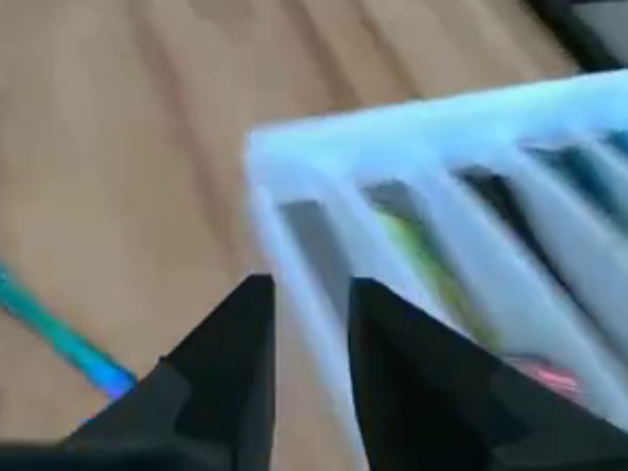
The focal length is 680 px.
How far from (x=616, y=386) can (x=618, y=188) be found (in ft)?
0.517

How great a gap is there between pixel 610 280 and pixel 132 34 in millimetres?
314

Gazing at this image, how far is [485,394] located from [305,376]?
257mm

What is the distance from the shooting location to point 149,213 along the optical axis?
34.6 centimetres

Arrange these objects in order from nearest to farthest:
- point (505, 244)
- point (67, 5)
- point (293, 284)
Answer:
1. point (293, 284)
2. point (505, 244)
3. point (67, 5)

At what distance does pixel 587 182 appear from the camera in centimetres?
43.9

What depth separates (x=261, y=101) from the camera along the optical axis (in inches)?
16.34

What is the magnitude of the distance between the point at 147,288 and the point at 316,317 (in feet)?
0.270

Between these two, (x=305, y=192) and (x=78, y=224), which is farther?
(x=305, y=192)

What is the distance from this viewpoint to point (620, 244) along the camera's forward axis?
0.420 meters

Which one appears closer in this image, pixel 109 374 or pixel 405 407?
pixel 405 407

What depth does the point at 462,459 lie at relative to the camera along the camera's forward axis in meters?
0.068

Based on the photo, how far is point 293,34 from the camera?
18.10 inches

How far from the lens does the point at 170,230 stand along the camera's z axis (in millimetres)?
345

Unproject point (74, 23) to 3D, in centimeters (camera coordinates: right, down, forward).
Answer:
(-15.1, -13.3, 40.7)

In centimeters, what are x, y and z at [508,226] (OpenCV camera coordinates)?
(11.1, -0.6, 40.5)

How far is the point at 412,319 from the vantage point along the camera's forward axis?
9.0 centimetres

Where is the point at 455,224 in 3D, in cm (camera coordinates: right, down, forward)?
(7.8, -0.7, 39.0)

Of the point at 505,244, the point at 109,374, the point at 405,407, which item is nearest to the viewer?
the point at 405,407

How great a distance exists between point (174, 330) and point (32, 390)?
67 mm

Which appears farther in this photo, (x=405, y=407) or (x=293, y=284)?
(x=293, y=284)

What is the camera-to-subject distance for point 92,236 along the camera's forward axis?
0.330 metres

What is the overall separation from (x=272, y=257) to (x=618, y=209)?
225 millimetres
